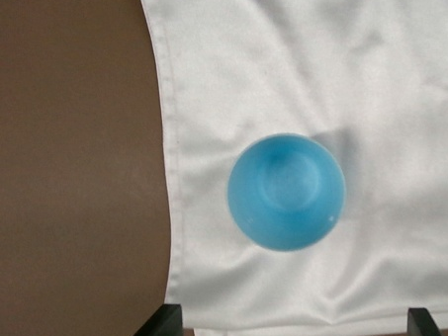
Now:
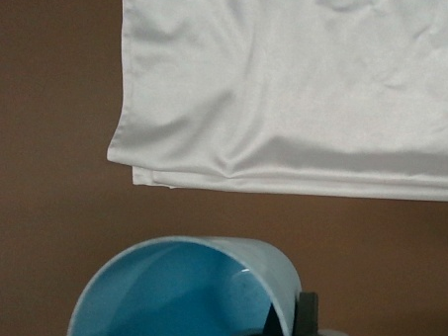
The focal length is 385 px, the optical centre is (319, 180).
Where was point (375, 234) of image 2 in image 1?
out of view
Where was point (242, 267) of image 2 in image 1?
out of view
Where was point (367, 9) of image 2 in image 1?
out of view
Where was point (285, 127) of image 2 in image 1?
[398, 248]
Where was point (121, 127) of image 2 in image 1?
[174, 277]
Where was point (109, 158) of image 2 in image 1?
hidden
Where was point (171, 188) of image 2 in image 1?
out of view
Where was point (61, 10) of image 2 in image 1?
[74, 125]
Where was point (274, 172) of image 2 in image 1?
[391, 309]
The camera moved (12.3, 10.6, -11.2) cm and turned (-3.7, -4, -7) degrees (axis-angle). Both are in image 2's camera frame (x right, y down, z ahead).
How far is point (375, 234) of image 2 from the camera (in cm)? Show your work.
Match in image 1: out of view, so can't triangulate
Estimated depth ~ 45.5 cm
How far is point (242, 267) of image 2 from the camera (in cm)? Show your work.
Match in image 1: out of view, so can't triangulate
Estimated depth ~ 20.2 cm
